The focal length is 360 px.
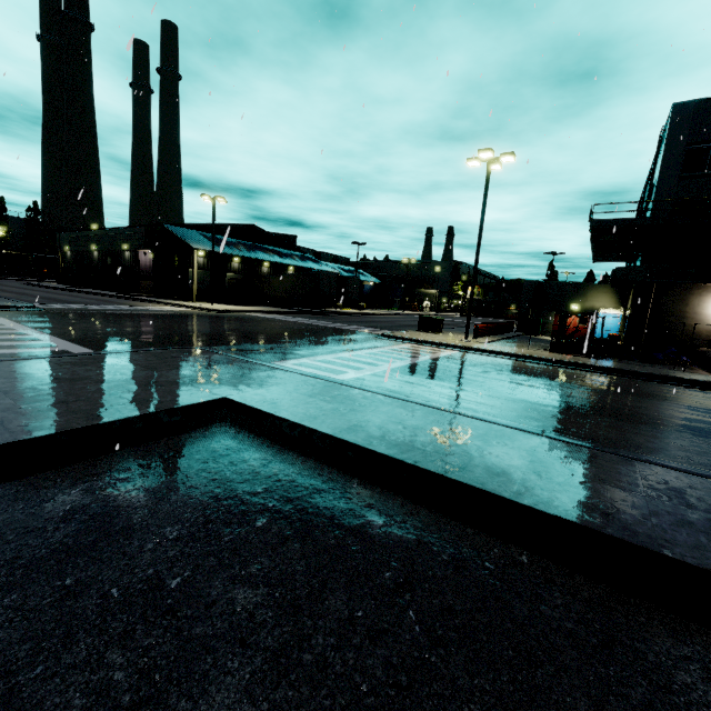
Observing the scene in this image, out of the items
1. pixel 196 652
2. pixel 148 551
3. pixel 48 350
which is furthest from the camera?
pixel 48 350

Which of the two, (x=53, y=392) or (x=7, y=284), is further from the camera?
(x=7, y=284)

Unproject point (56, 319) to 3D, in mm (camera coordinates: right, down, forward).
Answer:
(-14436, -1741, 17141)

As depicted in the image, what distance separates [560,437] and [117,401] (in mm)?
7335

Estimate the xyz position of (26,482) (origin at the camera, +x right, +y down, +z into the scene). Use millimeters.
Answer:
(-3898, 1505, 4207)

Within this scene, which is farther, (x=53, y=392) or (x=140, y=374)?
(x=140, y=374)

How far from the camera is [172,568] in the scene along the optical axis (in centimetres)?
314

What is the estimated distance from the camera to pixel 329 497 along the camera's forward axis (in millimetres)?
4445

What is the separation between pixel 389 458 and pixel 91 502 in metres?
3.47

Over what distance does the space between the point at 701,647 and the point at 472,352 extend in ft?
50.2

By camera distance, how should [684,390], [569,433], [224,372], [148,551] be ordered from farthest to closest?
[684,390] → [224,372] → [569,433] → [148,551]

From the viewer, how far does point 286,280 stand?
39688 mm

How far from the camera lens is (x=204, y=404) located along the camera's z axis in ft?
20.6

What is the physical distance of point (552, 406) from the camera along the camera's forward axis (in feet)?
29.4

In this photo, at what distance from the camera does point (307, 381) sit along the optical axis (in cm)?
823

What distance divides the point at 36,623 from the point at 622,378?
17.4m

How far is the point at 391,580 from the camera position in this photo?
3211 millimetres

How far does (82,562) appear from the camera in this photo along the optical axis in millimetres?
3113

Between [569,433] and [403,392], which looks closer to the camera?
[569,433]

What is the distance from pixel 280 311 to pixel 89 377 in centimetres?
2873

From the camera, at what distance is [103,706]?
2.09 m

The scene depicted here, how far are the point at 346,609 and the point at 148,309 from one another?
96.9 ft

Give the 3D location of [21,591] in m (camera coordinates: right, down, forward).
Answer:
(-2.62, 1.85, 2.79)
